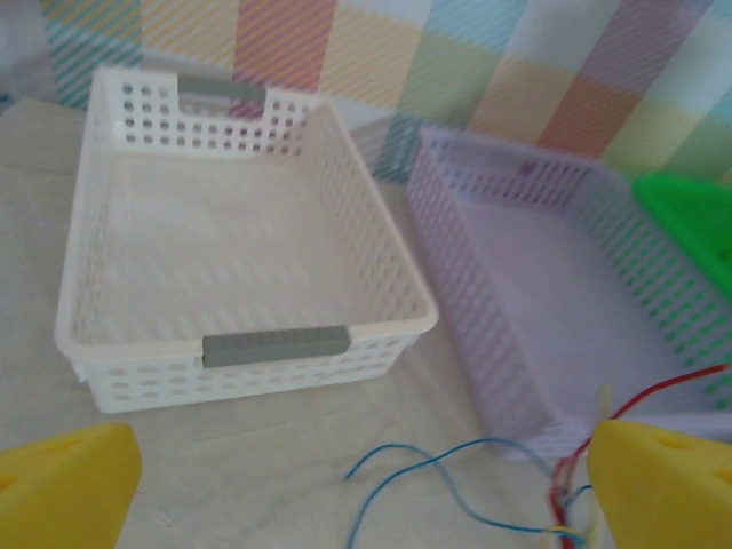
Were the grey handle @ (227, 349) dragged directly toward the gripper, would it drift left or right in this view?
Options: left | right
-> right
Hooking the grey handle and towing it rightward across the picture would take it which way, away from the centre or toward the centre?
Options: toward the centre | away from the centre
-> toward the centre
